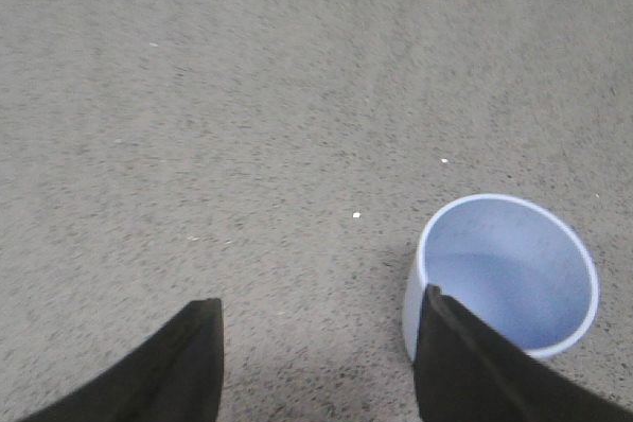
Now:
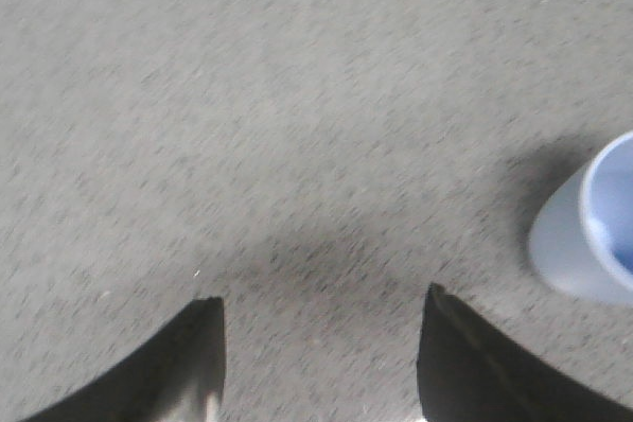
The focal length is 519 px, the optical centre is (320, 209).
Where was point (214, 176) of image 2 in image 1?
[365, 171]
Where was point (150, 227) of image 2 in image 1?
[304, 196]
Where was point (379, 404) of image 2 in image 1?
hidden
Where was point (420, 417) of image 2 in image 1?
hidden
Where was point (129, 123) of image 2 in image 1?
[301, 120]
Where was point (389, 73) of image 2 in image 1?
[521, 129]
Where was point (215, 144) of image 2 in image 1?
[370, 148]
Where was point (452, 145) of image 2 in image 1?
[574, 190]
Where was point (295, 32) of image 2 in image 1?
[445, 87]
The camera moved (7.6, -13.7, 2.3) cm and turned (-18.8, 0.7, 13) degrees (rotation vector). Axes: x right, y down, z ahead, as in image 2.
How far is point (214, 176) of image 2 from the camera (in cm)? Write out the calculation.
In image 1: (365, 171)
Lens distortion: small
Corrected for the turn = (365, 171) rotated by (18.8, -0.7, -13) degrees = (331, -19)
Parallax in y = -19 − 176 = -195 px
Pixels from centre = -19 − 209 = -228 px
Depth = (focal length × move down − pixels from centre × move ahead) / parallax = (519 × (-13.7) − (-228) × 2.3) / (-195) = (-7110.3 − (-524.4)) / (-195) = -6585.9 / (-195) = 33.8 cm
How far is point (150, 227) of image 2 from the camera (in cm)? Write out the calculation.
In image 1: (304, 196)
Lens distortion: small
Corrected for the turn = (304, 196) rotated by (18.8, -0.7, -13) degrees = (274, 24)
Parallax in y = 24 − 227 = -203 px
Pixels from centre = 24 − 209 = -185 px
Depth = (focal length × move down − pixels from centre × move ahead) / parallax = (519 × (-13.7) − (-185) × 2.3) / (-203) = (-7110.3 − (-425.5)) / (-203) = -6684.8 / (-203) = 32.9 cm
